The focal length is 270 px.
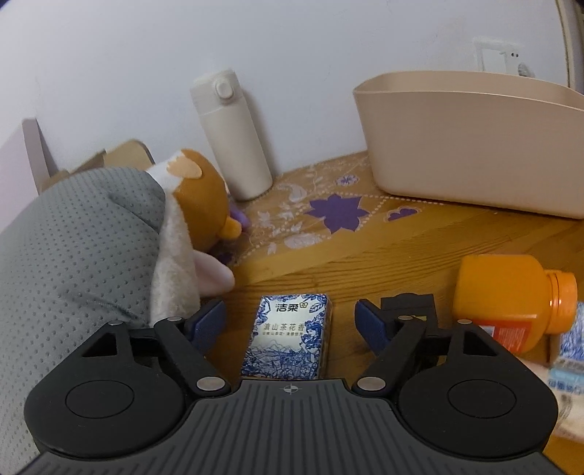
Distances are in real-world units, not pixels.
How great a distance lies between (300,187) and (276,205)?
0.159ft

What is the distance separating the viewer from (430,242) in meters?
0.22

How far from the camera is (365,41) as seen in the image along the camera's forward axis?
315 millimetres

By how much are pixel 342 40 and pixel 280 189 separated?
24.4 centimetres

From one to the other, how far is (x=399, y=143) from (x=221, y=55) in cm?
27.1

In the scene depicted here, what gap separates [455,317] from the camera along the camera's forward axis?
0.425 ft

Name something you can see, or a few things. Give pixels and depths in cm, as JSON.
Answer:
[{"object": "blue-and-white tissue pack", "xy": [288, 337], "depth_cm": 16.0}, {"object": "white flask", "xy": [233, 135], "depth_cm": 32.1}, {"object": "grey cushion", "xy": [73, 263], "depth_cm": 10.0}, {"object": "plush toy", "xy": [193, 204], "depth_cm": 24.5}, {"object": "orange bottle", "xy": [511, 299], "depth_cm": 10.8}]

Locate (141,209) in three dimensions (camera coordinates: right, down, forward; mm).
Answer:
(-93, -20, 150)

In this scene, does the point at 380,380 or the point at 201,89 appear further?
the point at 201,89

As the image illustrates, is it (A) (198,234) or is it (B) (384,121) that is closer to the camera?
(B) (384,121)

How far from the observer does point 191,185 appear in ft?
0.81

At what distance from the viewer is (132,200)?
0.492 feet

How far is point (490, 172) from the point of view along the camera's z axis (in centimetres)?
19.5

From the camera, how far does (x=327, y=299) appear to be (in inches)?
7.15

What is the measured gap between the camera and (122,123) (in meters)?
0.34

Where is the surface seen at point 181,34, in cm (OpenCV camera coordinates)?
(-15.6, -28.9, 27.8)

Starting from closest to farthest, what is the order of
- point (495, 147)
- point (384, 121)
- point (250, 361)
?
point (250, 361)
point (495, 147)
point (384, 121)

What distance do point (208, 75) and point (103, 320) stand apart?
296 mm
